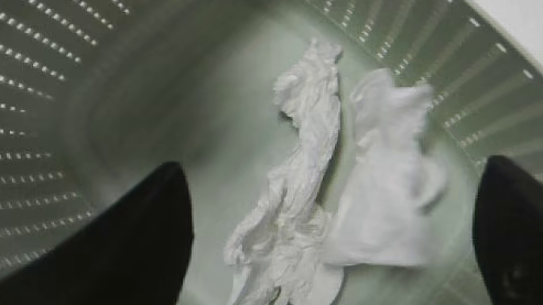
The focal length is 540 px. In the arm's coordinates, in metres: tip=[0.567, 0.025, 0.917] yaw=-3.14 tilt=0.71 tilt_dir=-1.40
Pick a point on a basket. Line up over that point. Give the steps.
Basket: pixel (152, 101)
Where the gripper would land: (368, 222)
Gap right in the image: about -0.105 m
Gap up in the image: about 0.060 m
Image right, in the arm's axes = (cos(yaw), sin(yaw)) = (cos(-3.14), sin(-3.14)) = (-1.000, -0.002)
Image up, in the arm's axes = (-sin(yaw), cos(yaw)) = (0.002, -1.000)
Move = gap right * image right + gap up * image up = -0.105 * (-1.000, -0.002) + 0.060 * (0.002, -1.000) = (0.105, -0.060) m
Goal = tip + move = (0.567, 0.025) + (0.105, -0.060) = (0.672, -0.035) m
Length of the move = sqrt(0.105^2 + (-0.060)^2) = 0.121 m
Lined up before moving (within 0.02 m)? 0.121 >= 0.02, so no
